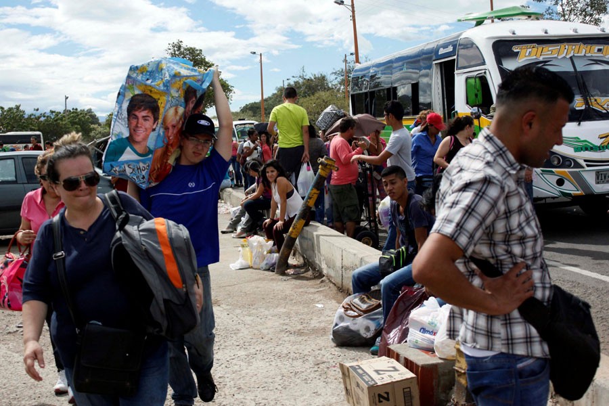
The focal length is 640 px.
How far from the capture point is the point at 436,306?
14.3 feet

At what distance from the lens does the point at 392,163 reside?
8016 mm

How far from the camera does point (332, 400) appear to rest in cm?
431

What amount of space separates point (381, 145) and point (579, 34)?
143 inches

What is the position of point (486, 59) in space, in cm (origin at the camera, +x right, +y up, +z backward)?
(291, 231, -1020)

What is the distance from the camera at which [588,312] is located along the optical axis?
2.07m

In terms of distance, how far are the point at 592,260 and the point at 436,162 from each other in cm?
219

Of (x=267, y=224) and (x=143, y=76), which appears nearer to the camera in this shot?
(x=143, y=76)

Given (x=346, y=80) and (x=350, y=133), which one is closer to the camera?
(x=350, y=133)

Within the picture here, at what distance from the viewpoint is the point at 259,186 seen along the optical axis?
10.5 metres

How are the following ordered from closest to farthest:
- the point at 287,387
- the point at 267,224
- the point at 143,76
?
the point at 143,76 → the point at 287,387 → the point at 267,224

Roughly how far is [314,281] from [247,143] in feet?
32.4

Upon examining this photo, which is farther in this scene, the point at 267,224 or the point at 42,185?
the point at 267,224

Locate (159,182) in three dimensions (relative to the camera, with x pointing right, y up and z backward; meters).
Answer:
(-0.90, 0.13, -3.94)

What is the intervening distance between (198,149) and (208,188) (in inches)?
10.0

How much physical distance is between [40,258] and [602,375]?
2.80 metres

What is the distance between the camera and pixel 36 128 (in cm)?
6806

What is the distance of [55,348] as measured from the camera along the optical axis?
127 inches

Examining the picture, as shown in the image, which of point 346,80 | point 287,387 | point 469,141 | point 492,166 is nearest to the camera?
point 492,166

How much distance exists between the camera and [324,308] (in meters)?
6.49

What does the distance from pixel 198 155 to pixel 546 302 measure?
2.51 m

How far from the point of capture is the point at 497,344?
1.96m

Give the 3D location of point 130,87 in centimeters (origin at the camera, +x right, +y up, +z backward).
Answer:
(-98, 65, -359)
